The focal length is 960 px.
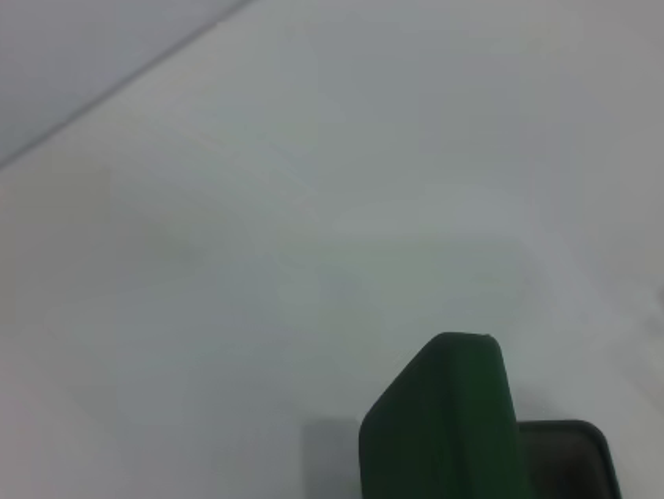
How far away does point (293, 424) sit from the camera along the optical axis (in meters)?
0.309

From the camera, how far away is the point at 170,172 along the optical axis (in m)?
0.364

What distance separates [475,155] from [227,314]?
4.81 inches

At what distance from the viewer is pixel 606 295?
35.0 centimetres

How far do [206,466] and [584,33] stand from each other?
25.6 cm

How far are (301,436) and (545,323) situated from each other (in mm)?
98

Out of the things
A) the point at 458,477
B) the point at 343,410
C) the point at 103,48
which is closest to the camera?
the point at 458,477

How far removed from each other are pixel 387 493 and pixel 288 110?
0.592ft

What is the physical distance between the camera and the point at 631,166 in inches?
15.23

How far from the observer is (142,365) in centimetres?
31.6

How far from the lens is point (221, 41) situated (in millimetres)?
406

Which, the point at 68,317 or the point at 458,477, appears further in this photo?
the point at 68,317

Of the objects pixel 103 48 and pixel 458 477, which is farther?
pixel 103 48

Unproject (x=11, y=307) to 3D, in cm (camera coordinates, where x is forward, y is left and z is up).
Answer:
(32.5, 10.9, -2.0)

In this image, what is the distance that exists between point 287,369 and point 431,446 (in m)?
0.099

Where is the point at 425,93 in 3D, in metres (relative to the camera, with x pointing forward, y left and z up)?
(0.400, -0.038, 0.064)

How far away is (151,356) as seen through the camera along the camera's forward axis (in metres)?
0.319

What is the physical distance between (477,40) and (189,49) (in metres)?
0.123

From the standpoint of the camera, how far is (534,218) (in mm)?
368

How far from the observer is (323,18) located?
0.420 metres

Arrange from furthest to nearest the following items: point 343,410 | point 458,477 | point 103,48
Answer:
1. point 103,48
2. point 343,410
3. point 458,477

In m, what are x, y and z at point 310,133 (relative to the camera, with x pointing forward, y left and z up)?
(0.382, 0.008, 0.046)

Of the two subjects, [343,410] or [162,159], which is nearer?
[343,410]
